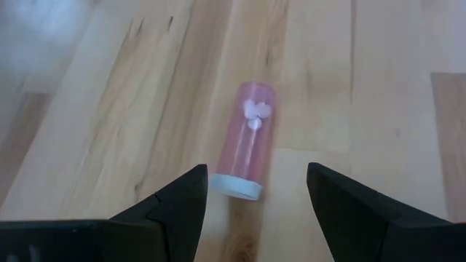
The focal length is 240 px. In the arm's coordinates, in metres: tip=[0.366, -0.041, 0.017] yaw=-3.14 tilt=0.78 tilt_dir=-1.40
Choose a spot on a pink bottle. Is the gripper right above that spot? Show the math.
Pink bottle: pixel (242, 167)
Going straight down, the gripper lands at: (260, 185)
Gap right in the image ≈ -0.010 m
Gap up in the image ≈ 0.010 m
Image right, in the arm's axes = (cos(yaw), sin(yaw)) = (cos(-3.14), sin(-3.14)) = (-1.000, -0.002)
Image up, in the arm's axes = (-sin(yaw), cos(yaw)) = (0.002, -1.000)
Move = gap right · image right + gap up · image up = -0.010 · (-1.000, -0.002) + 0.010 · (0.002, -1.000) = (0.010, -0.010) m
New position = tip + move = (0.366, -0.041) + (0.010, -0.010) = (0.376, -0.051) m
Length of the move = √(0.010² + (-0.010)²) = 0.014 m
Lined up (within 0.02 m)? 0.014 < 0.02, so yes
